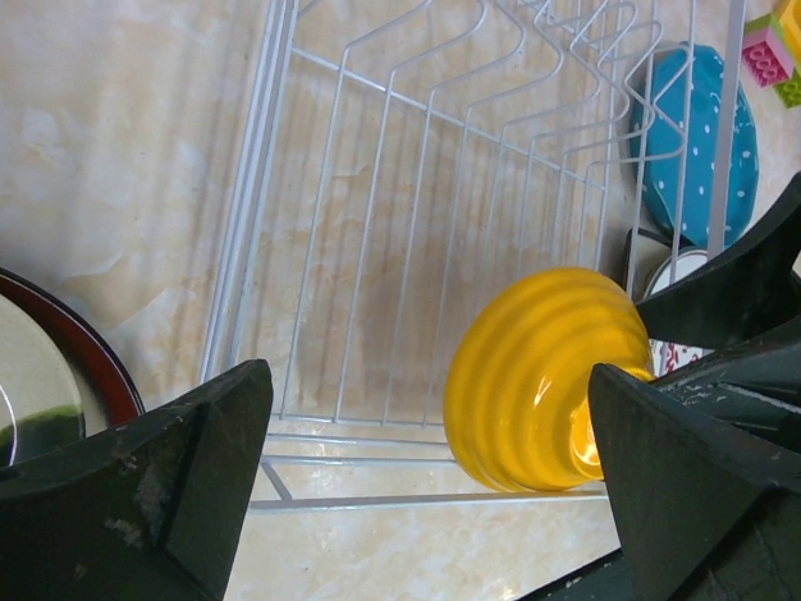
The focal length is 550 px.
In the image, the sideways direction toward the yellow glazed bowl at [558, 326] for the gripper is right.
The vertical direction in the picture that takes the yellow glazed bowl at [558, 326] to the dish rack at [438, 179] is up.
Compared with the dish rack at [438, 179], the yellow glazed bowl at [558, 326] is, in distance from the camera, closer.
